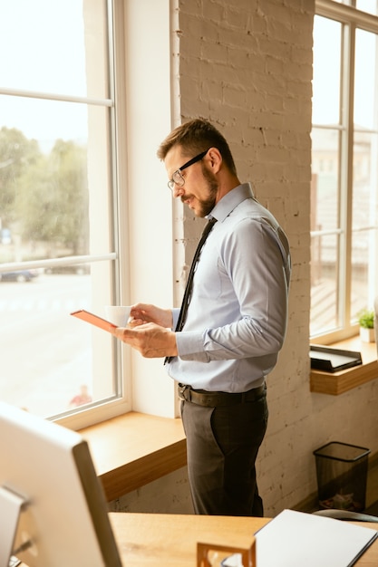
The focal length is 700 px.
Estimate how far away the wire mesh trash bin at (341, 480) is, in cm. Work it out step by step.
Edge pixels: (340, 441), (340, 509)
Actual span: about 34.3 cm
Apparent span = 509 - 441 = 68 px
Distance = focal length * actual span / apparent span = 700 * 34.3 / 68 = 353.1 cm
